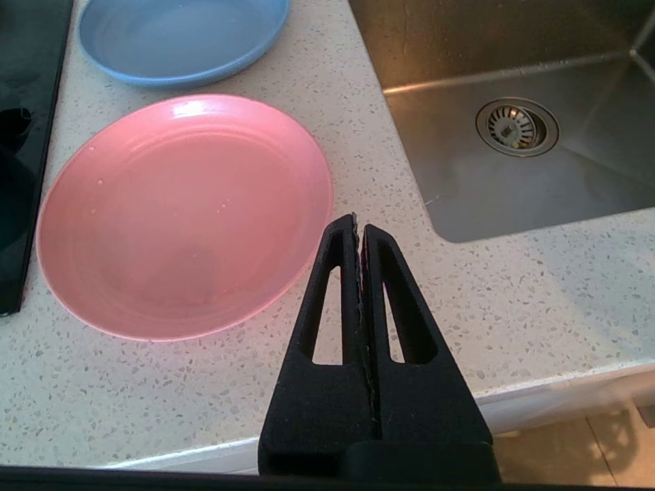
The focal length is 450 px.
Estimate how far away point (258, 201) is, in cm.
31.4
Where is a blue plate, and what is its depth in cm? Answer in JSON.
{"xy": [166, 43], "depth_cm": 41.8}
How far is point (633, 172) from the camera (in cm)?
57.3
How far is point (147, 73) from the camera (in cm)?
38.5
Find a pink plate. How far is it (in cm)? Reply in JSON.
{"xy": [187, 210], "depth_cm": 31.4}
